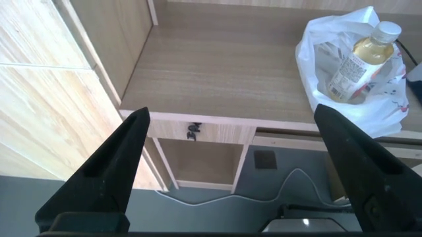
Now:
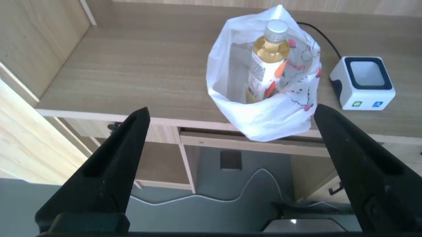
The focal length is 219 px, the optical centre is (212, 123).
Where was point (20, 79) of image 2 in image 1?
[111, 80]
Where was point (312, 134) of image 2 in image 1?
[400, 135]
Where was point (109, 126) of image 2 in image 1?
[190, 127]
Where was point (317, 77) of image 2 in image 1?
[403, 78]
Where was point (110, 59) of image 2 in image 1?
[182, 59]
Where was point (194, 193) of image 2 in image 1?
[233, 193]
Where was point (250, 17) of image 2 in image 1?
[332, 18]
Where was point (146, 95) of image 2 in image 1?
[229, 96]
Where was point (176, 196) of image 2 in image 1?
[215, 196]
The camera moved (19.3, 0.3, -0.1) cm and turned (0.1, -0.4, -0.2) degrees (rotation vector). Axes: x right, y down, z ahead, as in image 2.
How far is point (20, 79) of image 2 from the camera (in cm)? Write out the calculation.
Match in image 1: (111, 80)
Lens distortion: small
Corrected for the turn = (111, 80) rotated by (-0.1, 0.4, 0.2) degrees = (113, 80)
Parallax in x = 113 − 20 = 93 px
Pixels from centre = 113 − 212 = -99 px
Depth = (focal length × move right − pixels from centre × move ahead) ÷ parallax = (219 × 19.3 − (-99) × (-0.1)) ÷ 93 = (4226.7 − 9.9) ÷ 93 = 4216.8 ÷ 93 = 45.3 cm
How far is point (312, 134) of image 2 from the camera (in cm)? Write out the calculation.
Match in image 1: (400, 135)
Lens distortion: small
Corrected for the turn = (400, 135) rotated by (-0.1, 0.4, 0.2) degrees = (403, 136)
Parallax in x = 403 − 312 = 91 px
Pixels from centre = 403 − 212 = 191 px
Depth = (focal length × move right − pixels from centre × move ahead) ÷ parallax = (219 × 19.3 − 191 × (-0.1)) ÷ 91 = (4226.7 − (-19.1)) ÷ 91 = 4245.8 ÷ 91 = 46.7 cm
